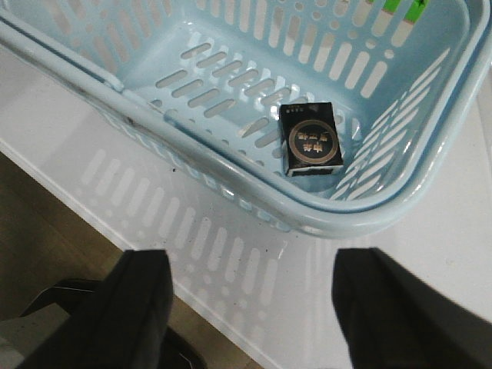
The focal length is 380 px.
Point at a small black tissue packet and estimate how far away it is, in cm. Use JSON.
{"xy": [311, 151], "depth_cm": 37.5}
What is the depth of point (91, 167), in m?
0.397
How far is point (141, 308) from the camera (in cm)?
8.5
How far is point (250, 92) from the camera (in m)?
0.428
